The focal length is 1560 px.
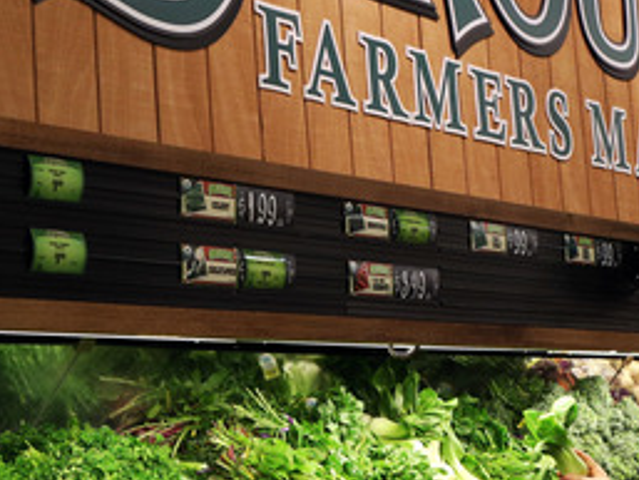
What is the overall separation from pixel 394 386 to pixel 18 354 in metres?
1.29

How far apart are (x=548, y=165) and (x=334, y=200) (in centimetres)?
171

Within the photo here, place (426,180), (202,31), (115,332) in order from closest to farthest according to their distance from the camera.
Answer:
(115,332) → (202,31) → (426,180)

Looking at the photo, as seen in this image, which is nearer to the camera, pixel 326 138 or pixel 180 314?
pixel 180 314

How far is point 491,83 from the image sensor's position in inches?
206

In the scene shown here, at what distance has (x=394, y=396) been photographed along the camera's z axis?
449 cm

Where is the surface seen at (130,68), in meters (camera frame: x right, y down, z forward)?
(-0.47, -0.43, 3.87)

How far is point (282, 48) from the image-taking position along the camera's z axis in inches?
172

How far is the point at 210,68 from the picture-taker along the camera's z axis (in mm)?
4118

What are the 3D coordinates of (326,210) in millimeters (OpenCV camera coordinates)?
(19, -75, 3904)

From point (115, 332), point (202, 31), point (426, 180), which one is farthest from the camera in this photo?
point (426, 180)

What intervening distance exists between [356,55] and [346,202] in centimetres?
82

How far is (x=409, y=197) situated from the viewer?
13.8 feet

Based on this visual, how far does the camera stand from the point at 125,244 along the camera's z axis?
334cm

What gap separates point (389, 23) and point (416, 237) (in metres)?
0.88

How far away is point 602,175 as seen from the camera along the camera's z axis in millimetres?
5759

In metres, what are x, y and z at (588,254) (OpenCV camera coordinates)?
(0.85, 0.05, 4.98)

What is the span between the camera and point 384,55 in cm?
476

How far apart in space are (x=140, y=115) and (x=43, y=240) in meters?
0.83

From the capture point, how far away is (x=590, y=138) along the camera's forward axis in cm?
571

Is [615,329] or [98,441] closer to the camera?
[98,441]

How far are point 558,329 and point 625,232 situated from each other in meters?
0.58
